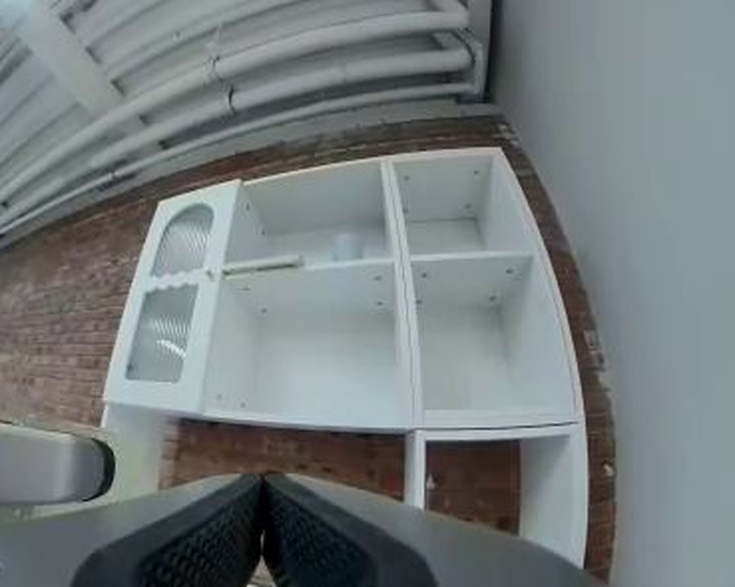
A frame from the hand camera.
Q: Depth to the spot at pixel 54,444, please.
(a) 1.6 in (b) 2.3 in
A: b
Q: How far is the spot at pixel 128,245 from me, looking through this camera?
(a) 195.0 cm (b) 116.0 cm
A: b
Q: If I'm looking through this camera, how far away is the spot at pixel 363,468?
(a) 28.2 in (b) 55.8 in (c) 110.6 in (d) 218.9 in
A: a
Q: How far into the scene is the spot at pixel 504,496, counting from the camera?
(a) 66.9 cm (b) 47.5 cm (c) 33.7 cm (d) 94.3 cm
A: a
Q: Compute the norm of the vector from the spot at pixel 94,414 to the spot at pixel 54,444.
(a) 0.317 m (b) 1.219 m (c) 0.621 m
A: b
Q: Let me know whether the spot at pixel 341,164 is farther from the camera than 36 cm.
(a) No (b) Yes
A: b
